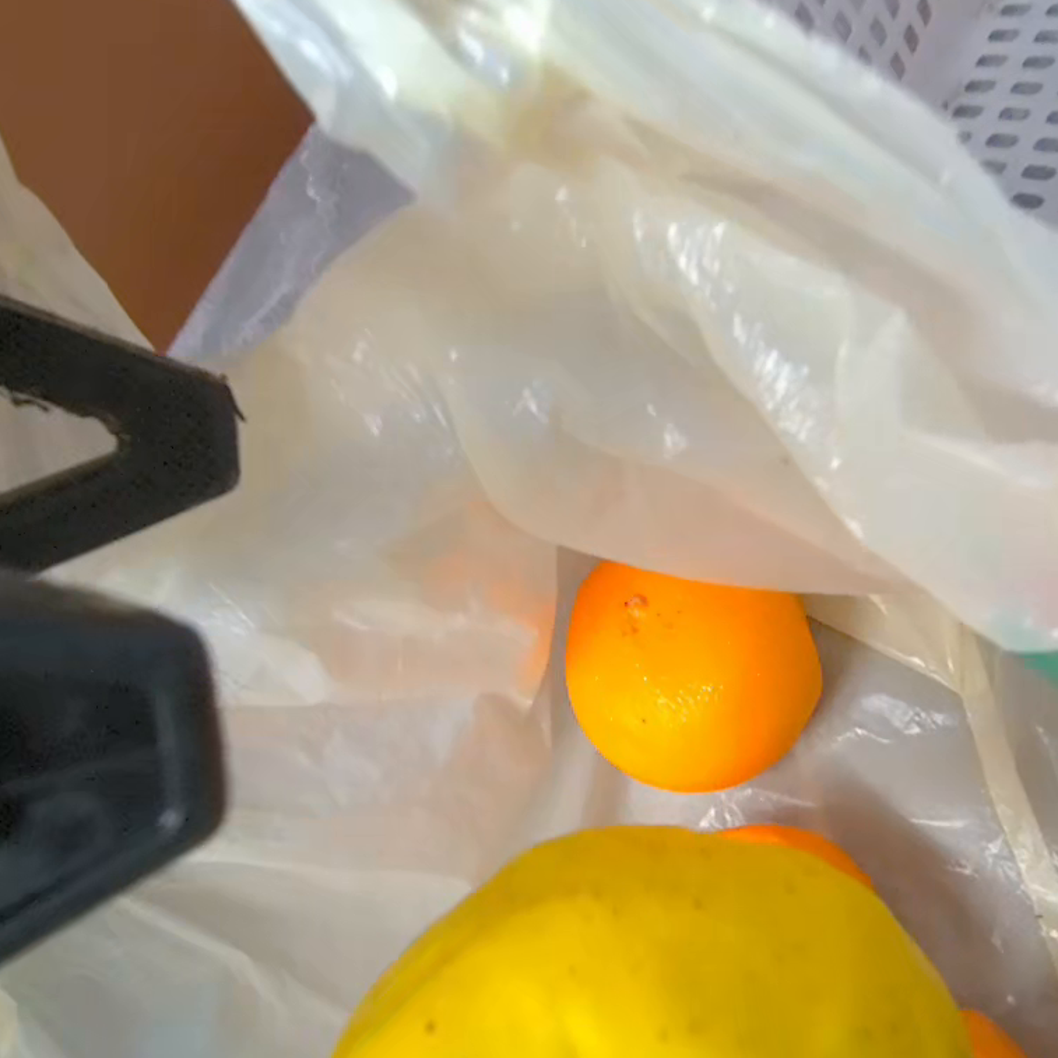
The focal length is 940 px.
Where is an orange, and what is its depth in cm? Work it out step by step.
Pixel: (693, 663)
Edge pixels: (566, 663), (815, 707)
Size in pixels = √((815 - 566)² + (707 - 663)²) = 253 px
Actual size ≈ 6.9 cm
Distance from the camera = focal length · actual size / size in pixels = 940 · 6.9 / 253 = 25.6 cm
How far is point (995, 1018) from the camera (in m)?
0.234
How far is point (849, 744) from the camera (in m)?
0.271
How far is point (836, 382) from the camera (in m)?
0.107
